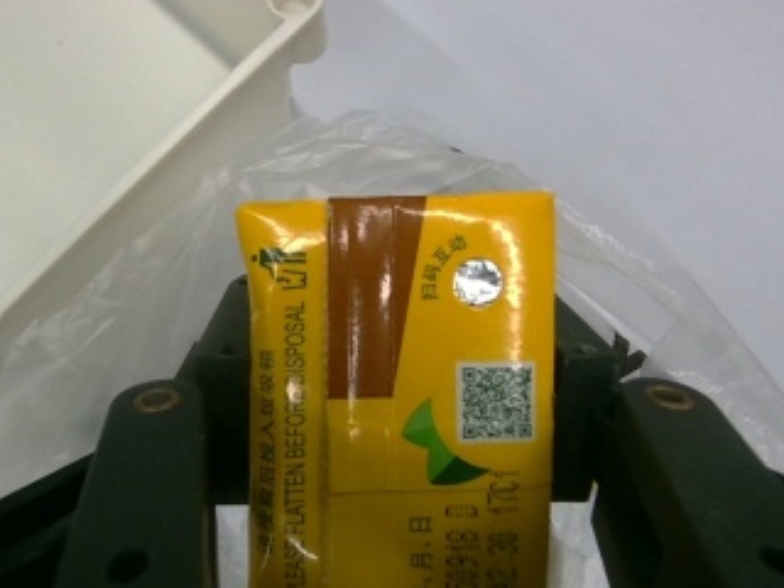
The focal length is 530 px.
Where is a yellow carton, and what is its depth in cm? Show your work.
Pixel: (400, 285)
Edge pixels: (253, 390), (550, 390)
Apparent size = 550 - 253 = 297 px
Real size ≈ 4.2 cm
Distance = focal length * real size / apparent size = 530 * 4.2 / 297 = 7.5 cm
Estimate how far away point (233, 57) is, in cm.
25.2
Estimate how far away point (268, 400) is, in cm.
7.6
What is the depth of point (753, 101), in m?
0.239
